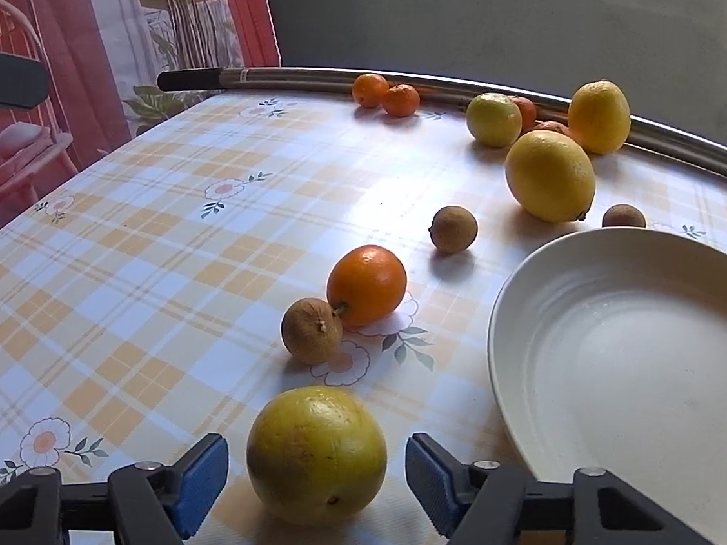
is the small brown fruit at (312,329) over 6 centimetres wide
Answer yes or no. no
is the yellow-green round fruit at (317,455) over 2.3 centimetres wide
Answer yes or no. yes
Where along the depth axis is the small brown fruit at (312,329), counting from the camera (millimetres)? 204 millimetres
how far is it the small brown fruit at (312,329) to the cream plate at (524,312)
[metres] 0.094 metres
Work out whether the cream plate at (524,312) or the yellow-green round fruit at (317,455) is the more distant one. the cream plate
